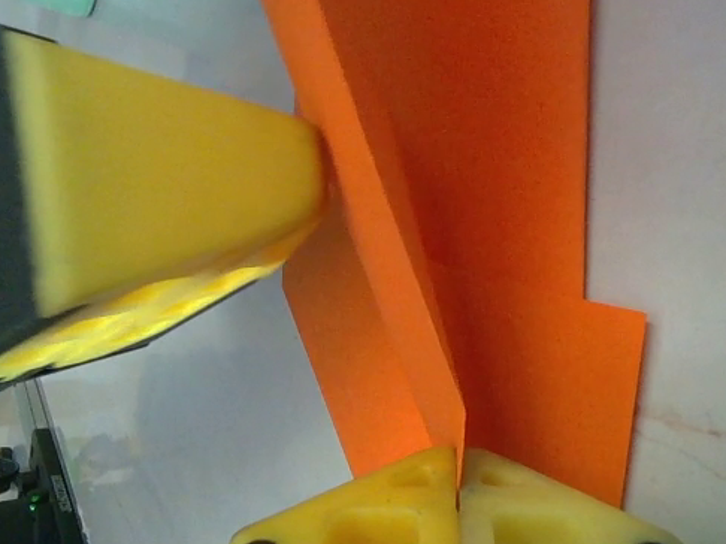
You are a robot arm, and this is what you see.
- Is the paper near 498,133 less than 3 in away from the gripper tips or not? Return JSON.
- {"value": true}
